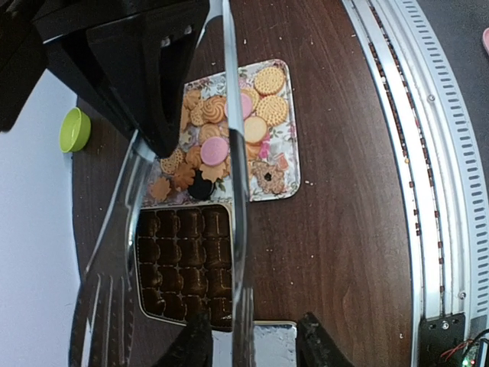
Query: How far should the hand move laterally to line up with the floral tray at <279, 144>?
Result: 3.6 centimetres to the right
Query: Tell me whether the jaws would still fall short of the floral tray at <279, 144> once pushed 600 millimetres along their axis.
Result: no
